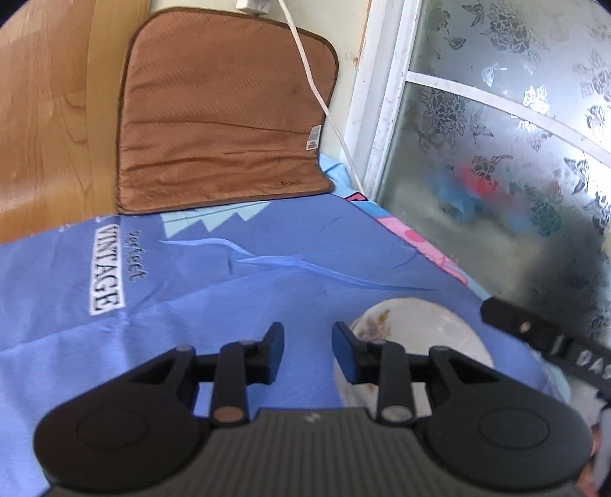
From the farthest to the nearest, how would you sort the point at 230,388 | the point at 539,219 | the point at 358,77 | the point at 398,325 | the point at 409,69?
the point at 358,77, the point at 409,69, the point at 539,219, the point at 398,325, the point at 230,388

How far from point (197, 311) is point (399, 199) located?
1.595ft

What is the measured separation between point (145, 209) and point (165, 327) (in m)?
0.23

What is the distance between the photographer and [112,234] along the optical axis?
0.29 m

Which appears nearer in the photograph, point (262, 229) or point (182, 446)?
point (182, 446)

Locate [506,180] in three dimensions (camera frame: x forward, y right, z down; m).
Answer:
(0.366, 0.312, -0.131)

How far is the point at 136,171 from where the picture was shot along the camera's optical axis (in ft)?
1.20

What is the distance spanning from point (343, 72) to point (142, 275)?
514mm

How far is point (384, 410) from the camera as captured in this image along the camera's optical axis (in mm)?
59

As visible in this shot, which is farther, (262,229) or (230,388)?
(262,229)

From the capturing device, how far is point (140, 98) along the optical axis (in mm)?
306

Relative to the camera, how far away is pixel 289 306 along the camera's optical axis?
0.24 meters

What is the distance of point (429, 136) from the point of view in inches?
18.37

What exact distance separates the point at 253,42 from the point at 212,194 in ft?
0.83

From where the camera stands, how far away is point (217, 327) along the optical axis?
20.7cm

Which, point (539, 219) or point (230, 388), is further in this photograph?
point (539, 219)

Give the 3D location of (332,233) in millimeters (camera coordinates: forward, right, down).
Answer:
(356, 25, -36)

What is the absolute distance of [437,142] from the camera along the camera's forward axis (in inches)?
17.99

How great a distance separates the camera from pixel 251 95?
0.40 meters

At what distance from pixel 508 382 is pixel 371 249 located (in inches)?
10.97

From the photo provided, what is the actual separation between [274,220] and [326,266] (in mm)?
117

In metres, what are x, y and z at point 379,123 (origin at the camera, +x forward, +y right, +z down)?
(0.537, 0.140, -0.292)

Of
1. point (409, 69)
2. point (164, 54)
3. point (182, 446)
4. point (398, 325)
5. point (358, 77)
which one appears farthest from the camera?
point (358, 77)
